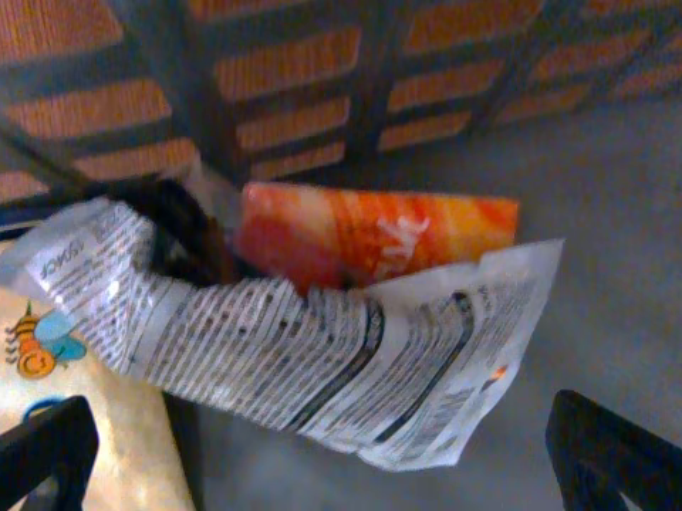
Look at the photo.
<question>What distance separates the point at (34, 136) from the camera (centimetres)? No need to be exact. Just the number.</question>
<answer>9</answer>
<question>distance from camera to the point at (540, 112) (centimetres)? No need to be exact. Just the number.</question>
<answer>14</answer>
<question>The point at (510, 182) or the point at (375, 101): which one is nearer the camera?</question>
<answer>point at (375, 101)</answer>
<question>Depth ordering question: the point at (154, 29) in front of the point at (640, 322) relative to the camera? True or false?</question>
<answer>true</answer>
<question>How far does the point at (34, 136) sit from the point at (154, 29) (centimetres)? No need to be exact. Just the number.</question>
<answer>4</answer>
